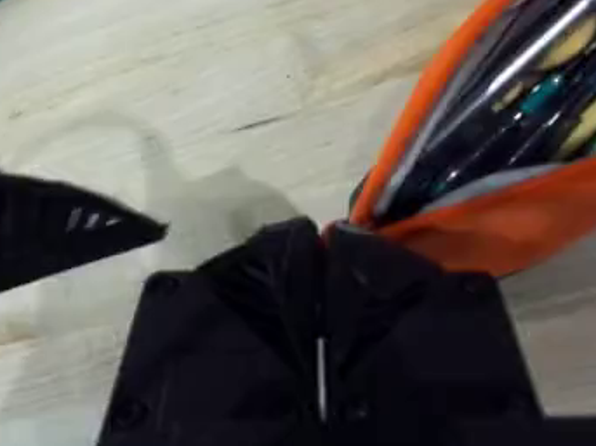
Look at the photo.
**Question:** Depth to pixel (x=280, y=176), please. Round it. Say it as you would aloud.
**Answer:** thirty-six centimetres

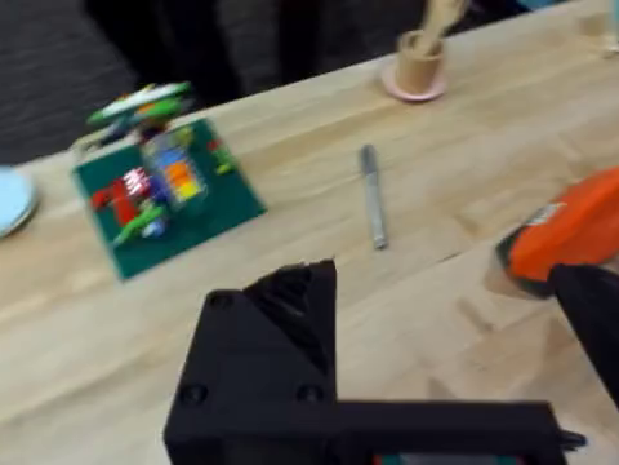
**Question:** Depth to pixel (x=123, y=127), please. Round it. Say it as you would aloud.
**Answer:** forty-five centimetres

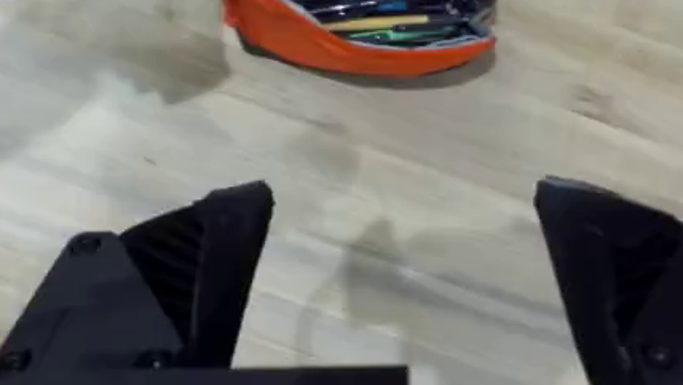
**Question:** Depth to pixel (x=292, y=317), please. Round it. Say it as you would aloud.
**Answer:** fifty-one centimetres

